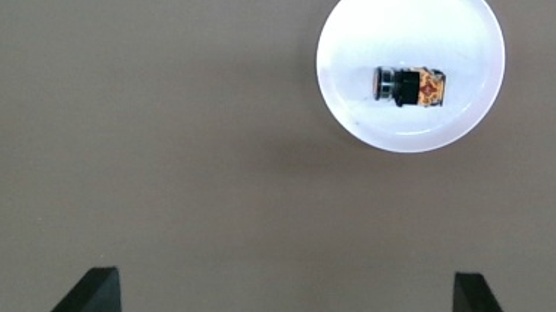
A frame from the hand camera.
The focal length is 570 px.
**Question:** With 100 centimetres more along my pointing direction, would I still be short of the white plate at x=408, y=18? True or false?
**Answer:** false

**Question:** So is the white plate at x=408, y=18 left of the fingers, or right of them?
**Answer:** right

**Question:** Point the gripper at the white plate at x=408, y=18: going by the camera picture, up or down?
**Answer:** up

